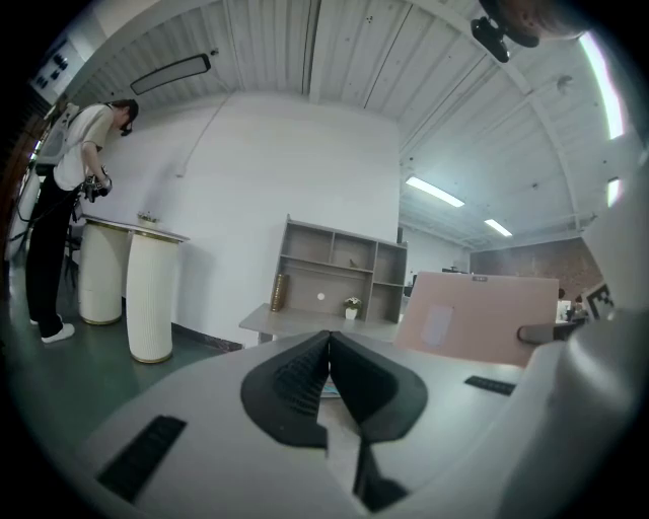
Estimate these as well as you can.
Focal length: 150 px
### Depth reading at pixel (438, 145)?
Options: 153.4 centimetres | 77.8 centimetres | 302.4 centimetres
153.4 centimetres

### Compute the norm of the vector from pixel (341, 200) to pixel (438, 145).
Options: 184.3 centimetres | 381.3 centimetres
184.3 centimetres

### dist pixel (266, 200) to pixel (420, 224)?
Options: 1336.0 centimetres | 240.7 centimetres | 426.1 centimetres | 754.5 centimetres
426.1 centimetres

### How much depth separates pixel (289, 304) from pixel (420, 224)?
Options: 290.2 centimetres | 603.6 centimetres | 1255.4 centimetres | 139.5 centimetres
290.2 centimetres

